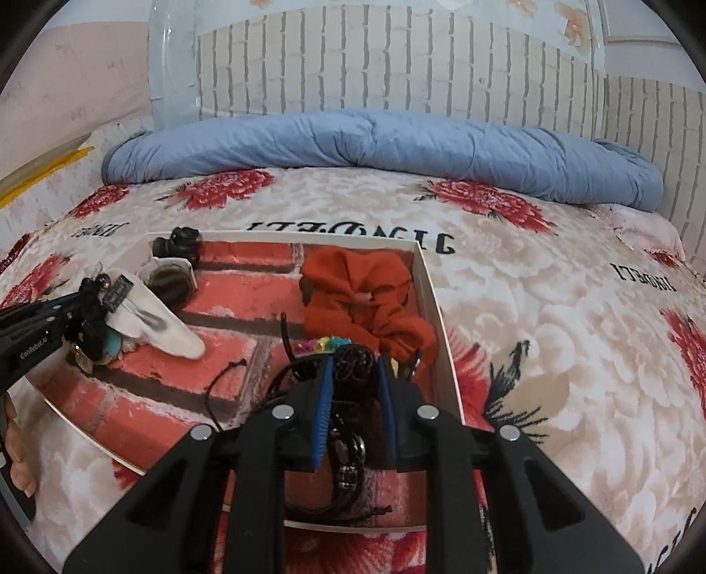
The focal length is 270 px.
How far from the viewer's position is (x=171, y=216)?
0.39 meters

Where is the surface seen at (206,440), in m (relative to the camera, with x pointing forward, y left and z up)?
(0.060, 0.042, -0.043)

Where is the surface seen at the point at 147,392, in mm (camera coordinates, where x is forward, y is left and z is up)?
(140, 146, -72)

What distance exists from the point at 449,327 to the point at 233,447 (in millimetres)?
190

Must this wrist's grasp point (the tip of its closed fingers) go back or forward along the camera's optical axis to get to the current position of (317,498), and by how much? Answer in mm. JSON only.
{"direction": "back", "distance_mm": 21}

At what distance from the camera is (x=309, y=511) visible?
0.324 feet

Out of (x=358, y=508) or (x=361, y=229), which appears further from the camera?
(x=361, y=229)

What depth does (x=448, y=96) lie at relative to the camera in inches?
31.15

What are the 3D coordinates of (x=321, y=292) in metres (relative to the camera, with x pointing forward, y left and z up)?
(0.180, 0.021, -0.002)

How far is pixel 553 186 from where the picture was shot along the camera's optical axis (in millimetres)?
522

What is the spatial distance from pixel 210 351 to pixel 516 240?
38.2 centimetres

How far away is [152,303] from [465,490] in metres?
0.22

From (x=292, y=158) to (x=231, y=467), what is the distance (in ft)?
2.21

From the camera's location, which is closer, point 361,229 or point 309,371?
point 309,371

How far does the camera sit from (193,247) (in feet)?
0.82

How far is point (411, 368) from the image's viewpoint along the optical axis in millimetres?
144

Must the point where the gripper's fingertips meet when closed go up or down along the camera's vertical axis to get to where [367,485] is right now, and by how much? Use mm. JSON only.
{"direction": "down", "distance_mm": 65}

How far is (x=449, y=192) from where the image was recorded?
505 mm

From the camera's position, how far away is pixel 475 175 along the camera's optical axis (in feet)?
1.85

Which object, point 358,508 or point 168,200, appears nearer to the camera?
point 358,508

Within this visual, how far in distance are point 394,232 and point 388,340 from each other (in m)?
0.21

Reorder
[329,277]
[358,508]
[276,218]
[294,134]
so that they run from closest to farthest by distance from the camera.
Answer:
[358,508] → [329,277] → [276,218] → [294,134]

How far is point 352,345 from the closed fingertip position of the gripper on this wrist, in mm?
10

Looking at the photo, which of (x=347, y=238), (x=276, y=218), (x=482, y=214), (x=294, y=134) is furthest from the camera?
(x=294, y=134)

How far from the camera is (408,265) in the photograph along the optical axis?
0.878 ft

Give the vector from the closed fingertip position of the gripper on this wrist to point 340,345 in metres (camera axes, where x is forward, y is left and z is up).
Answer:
(0.008, 0.008, 0.008)

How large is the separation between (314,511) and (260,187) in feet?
1.78
